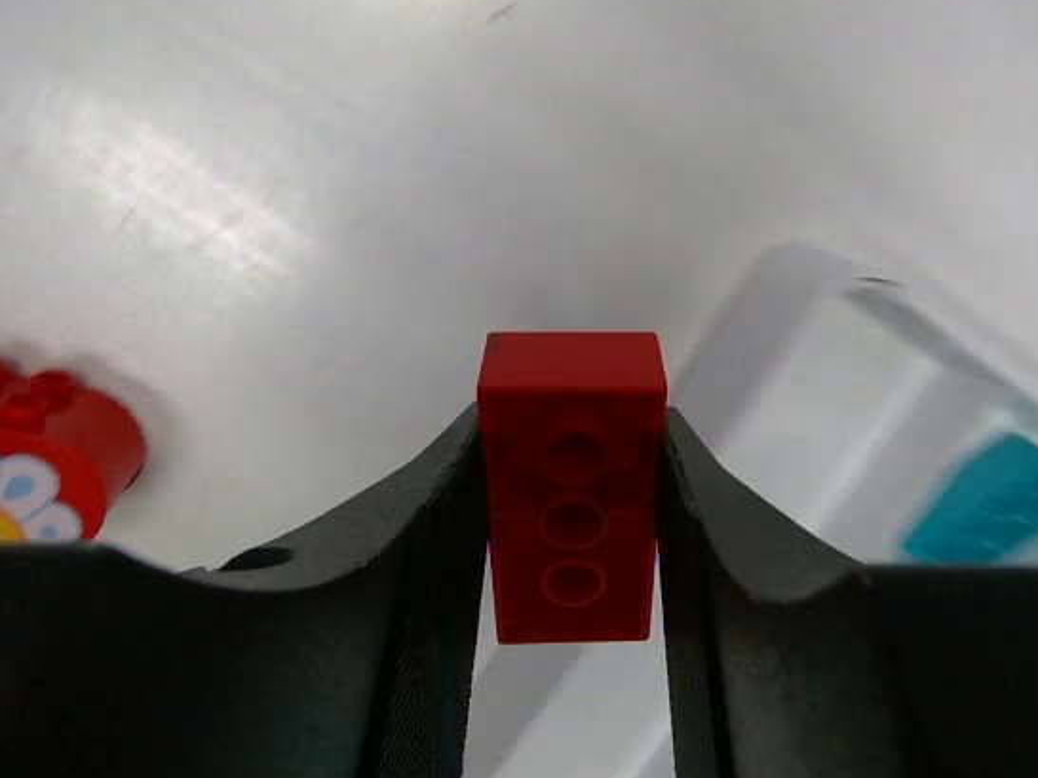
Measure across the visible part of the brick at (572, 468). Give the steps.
Actual size: about 6.3 cm
Endpoints: (572, 333), (572, 641)
Apparent size = 641 - 333 = 308 px
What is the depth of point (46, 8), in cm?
18.2
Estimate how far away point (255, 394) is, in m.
0.221
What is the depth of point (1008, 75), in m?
0.246
